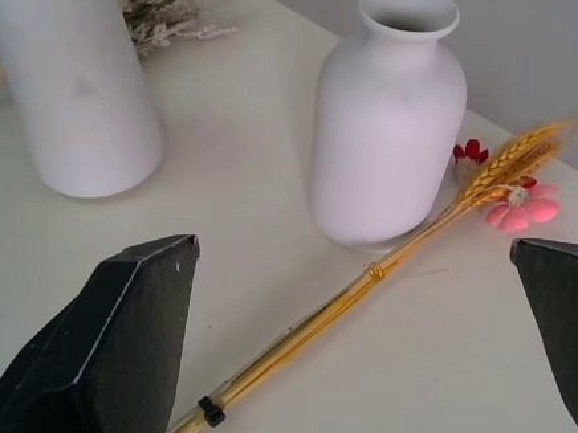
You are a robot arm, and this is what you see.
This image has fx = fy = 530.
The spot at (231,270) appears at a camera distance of 31 cm.
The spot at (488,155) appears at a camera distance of 36 cm.
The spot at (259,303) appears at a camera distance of 30 cm.
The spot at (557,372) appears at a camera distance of 9 cm.
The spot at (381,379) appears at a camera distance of 27 cm.
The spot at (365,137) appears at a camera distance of 25 cm.
